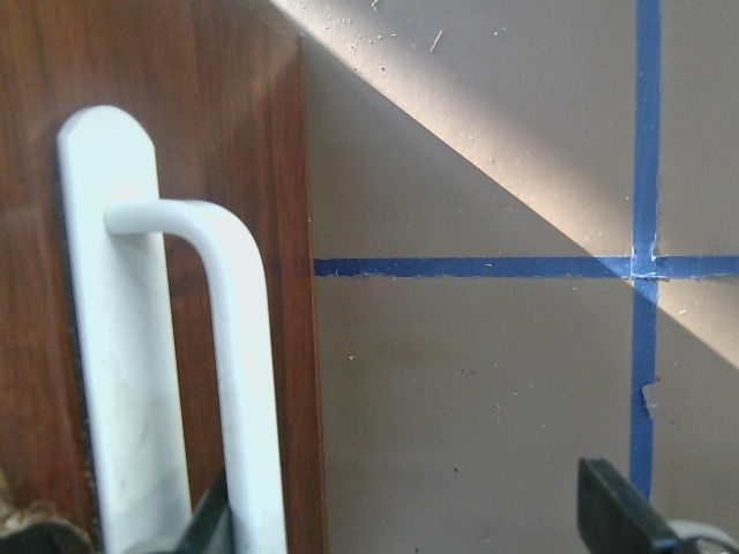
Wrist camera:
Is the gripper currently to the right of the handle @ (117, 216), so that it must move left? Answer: Yep.
